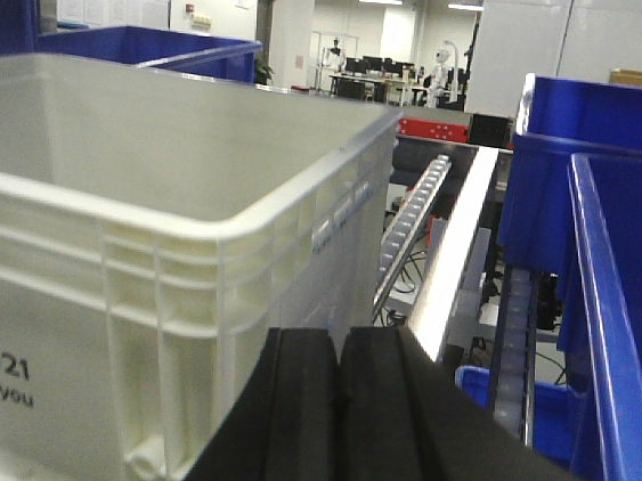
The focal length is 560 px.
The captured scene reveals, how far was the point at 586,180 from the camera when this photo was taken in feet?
1.657

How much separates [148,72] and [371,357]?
0.500 metres

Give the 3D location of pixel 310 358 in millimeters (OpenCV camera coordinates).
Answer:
(-2, 22, 106)

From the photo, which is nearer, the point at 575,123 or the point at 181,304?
the point at 181,304

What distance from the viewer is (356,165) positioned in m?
0.359

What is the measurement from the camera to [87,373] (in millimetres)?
299

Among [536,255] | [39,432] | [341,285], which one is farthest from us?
[536,255]

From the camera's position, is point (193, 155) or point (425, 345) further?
point (193, 155)

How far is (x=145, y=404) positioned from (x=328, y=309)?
147 mm

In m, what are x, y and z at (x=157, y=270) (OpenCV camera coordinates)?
(-0.069, 0.013, 0.243)

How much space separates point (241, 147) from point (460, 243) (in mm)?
307

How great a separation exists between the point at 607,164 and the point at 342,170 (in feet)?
1.238

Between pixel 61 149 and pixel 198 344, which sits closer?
pixel 198 344

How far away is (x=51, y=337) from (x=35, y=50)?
63.9cm

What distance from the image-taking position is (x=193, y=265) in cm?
23.9

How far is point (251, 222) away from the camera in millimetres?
244

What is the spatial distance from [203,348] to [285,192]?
8.3cm

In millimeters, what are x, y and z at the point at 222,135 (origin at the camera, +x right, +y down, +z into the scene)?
(-93, -100, 531)

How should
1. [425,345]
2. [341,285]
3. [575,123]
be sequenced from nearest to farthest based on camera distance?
[341,285] → [425,345] → [575,123]

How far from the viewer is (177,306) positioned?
0.831 ft

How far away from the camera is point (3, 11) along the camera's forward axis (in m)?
0.724

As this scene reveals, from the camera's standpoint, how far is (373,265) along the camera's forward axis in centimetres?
48.2

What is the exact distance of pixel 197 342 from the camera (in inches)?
10.18
